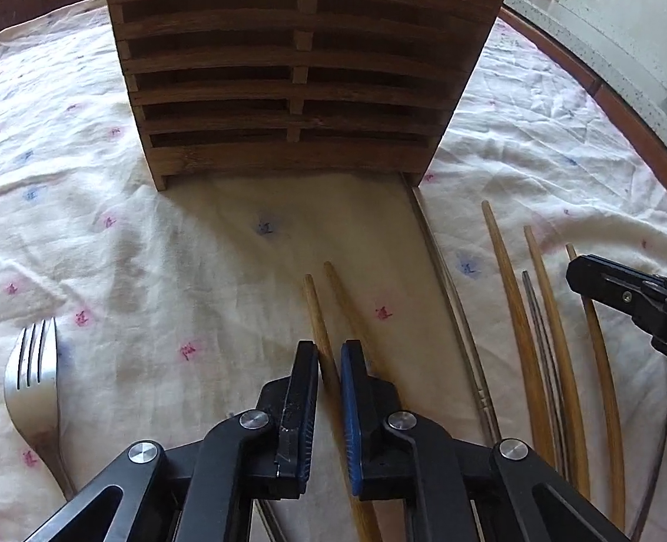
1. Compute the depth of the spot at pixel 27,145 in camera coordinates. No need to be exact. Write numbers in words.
one hundred sixty-four millimetres
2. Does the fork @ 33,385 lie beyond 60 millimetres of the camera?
yep
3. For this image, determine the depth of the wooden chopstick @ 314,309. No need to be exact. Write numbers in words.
one hundred forty-three millimetres
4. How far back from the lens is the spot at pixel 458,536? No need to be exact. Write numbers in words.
forty-five millimetres
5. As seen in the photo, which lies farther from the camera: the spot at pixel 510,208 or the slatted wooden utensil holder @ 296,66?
the spot at pixel 510,208
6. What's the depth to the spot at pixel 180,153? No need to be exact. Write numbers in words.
one hundred forty-eight millimetres
